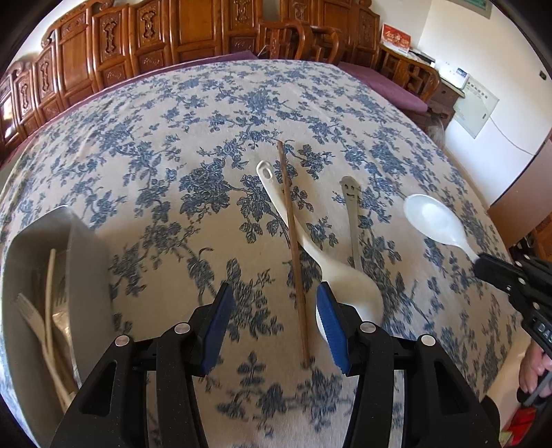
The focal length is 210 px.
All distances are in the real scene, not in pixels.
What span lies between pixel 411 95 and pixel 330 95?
2.887 ft

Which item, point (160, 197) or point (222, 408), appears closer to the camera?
point (222, 408)

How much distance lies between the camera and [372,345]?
0.065 metres

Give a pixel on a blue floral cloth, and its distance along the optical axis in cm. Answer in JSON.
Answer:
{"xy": [206, 120], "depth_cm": 24.2}

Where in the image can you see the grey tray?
(86, 261)

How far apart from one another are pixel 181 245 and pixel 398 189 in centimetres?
23.6

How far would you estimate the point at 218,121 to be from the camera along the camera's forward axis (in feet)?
0.789

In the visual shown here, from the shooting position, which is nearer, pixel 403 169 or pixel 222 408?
pixel 222 408

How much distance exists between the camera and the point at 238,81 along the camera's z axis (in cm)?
32.8

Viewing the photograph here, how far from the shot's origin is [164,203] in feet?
0.569

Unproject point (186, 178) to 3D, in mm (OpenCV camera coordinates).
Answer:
(-87, -55, 189)

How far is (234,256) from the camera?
157mm

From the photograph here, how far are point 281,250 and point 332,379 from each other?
0.343ft

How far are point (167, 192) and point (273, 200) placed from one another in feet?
0.334

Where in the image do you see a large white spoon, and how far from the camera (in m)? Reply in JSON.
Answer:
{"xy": [348, 286], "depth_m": 0.135}

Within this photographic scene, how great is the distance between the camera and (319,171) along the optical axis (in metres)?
0.212

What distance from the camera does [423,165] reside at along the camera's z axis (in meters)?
0.255

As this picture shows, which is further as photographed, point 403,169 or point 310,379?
point 403,169

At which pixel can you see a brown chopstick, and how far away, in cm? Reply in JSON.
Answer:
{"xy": [293, 248], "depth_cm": 16.3}

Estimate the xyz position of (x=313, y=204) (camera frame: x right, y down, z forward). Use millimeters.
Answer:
(34, -27, 188)

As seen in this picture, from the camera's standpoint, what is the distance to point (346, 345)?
0.071 metres
